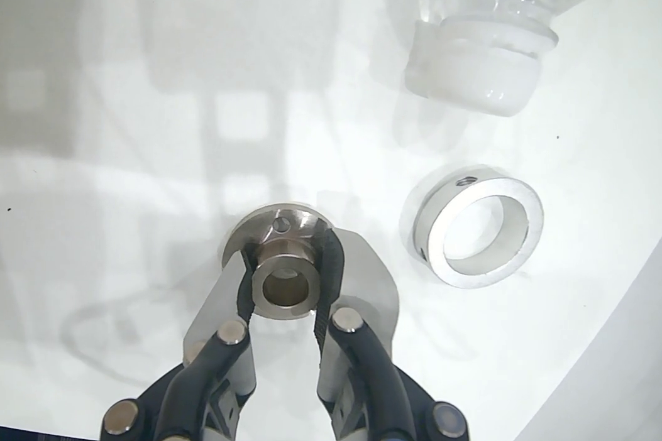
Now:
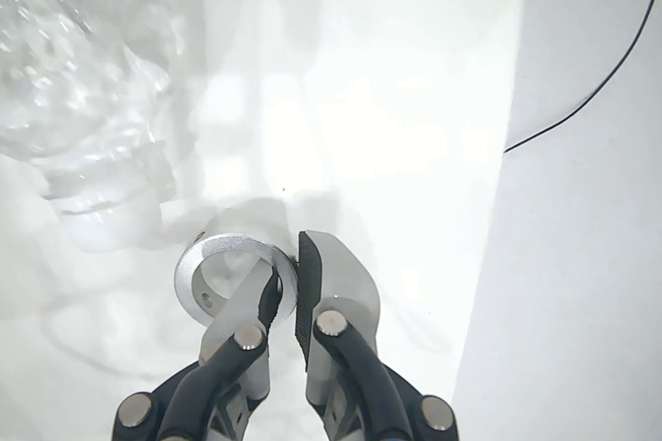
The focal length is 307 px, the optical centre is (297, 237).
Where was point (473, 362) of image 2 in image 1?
hidden
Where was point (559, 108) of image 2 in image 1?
hidden
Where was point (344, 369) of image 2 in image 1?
on the gripper
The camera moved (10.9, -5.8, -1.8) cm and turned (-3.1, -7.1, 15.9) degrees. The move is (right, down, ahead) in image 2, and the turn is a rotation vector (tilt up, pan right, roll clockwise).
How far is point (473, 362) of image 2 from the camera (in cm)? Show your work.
In image 1: hidden, so can't triangulate
Estimated depth: about 98.0 cm
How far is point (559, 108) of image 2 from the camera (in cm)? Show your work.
In image 1: hidden, so can't triangulate
Estimated depth: about 64.8 cm
